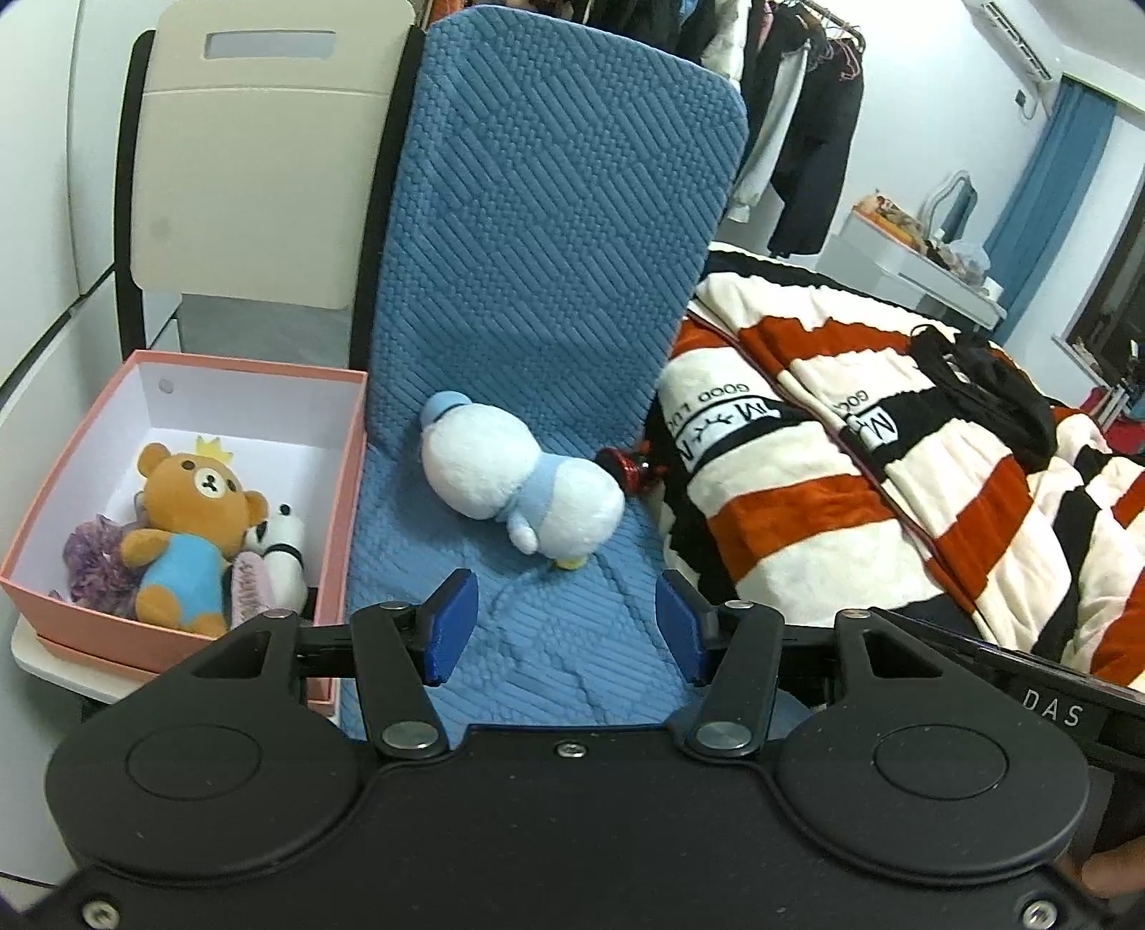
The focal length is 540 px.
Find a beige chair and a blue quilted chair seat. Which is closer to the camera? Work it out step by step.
Beige chair: at (251, 179), depth ≈ 45.5 cm
Blue quilted chair seat: at (573, 644), depth ≈ 54.8 cm
Comparison: 45.5 < 54.8
Answer: beige chair
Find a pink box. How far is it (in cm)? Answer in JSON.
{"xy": [132, 625], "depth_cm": 30.1}
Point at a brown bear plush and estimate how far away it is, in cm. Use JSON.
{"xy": [183, 530], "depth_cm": 41.7}
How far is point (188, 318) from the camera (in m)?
0.981
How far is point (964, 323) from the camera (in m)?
2.723
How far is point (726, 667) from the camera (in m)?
0.077
